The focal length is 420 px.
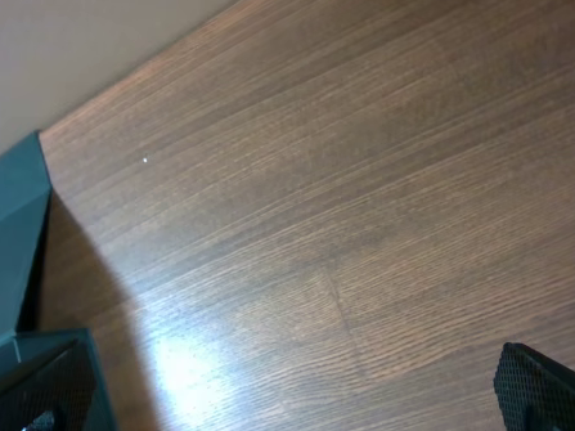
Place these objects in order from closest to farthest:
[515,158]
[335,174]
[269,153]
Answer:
[515,158]
[335,174]
[269,153]

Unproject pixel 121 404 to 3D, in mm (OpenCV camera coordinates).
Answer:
(-157, 179, 399)

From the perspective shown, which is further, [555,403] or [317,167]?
[317,167]

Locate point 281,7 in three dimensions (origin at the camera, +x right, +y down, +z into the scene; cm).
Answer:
(-0.6, -20.7, 41.0)

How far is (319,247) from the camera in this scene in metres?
0.359

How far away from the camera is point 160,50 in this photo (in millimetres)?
452

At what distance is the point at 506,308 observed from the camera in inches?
12.01

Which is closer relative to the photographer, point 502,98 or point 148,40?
point 502,98

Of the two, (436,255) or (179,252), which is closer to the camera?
(436,255)

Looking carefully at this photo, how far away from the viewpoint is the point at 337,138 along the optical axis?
1.212 feet

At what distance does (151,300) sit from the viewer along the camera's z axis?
0.406 metres

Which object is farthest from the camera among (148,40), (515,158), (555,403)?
(148,40)

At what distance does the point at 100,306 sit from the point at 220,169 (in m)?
0.185

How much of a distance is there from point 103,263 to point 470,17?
0.416 metres

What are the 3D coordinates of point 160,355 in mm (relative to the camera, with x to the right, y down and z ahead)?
(-119, 131, 394)

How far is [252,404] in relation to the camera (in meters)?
0.357

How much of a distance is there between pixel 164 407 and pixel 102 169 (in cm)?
25.1

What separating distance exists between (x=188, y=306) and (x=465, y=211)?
257 mm

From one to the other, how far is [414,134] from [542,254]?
5.26 inches

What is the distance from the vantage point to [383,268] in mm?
339

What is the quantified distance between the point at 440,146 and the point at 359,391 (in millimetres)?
208

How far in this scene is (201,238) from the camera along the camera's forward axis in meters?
0.399

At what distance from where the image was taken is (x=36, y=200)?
1.544 feet
